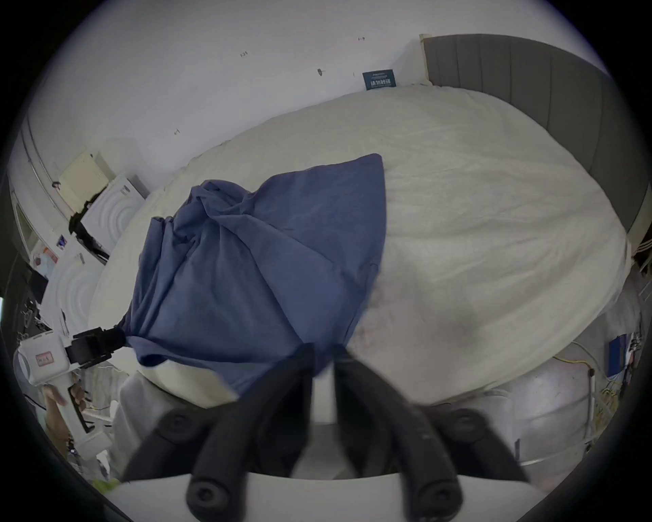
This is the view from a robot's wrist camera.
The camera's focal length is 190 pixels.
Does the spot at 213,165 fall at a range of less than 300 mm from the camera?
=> no
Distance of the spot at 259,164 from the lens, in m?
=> 0.418 m
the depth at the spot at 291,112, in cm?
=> 79.7 cm
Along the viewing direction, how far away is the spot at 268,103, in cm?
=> 83.1 cm
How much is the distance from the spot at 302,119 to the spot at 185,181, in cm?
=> 56.2 cm
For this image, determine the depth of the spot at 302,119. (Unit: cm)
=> 59.9 cm
